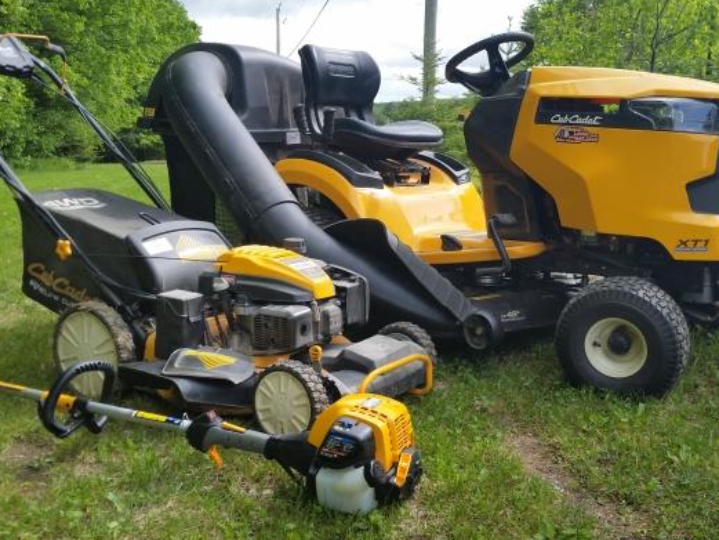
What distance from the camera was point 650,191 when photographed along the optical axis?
4083 mm

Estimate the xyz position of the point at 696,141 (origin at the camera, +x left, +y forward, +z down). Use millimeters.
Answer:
(-1642, 3974, -627)

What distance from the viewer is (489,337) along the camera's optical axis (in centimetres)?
444

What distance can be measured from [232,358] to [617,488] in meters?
1.73

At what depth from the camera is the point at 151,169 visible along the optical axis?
24.8 meters

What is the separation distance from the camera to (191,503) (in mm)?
3110

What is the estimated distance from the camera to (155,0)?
31.9 meters

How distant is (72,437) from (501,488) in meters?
1.88

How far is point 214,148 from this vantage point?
497cm

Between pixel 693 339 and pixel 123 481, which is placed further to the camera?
pixel 693 339

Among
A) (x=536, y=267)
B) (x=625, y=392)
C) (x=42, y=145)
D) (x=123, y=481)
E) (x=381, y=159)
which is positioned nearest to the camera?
(x=123, y=481)

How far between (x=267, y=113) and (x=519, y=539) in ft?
12.7

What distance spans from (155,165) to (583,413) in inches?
992

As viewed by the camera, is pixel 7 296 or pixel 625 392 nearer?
pixel 625 392

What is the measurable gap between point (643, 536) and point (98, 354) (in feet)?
8.74

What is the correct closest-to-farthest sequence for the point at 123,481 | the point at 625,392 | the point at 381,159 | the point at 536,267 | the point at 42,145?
the point at 123,481
the point at 625,392
the point at 536,267
the point at 381,159
the point at 42,145

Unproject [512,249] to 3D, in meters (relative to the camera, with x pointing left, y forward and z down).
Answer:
(-0.88, 4.75, -0.12)

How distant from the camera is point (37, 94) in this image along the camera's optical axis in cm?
2834

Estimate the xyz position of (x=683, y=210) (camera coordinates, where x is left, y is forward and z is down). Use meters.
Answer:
(-1.60, 4.03, -0.29)

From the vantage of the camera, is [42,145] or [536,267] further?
[42,145]

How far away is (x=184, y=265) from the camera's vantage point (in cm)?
434

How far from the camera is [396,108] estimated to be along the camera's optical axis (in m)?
13.6

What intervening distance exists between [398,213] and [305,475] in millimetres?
2534
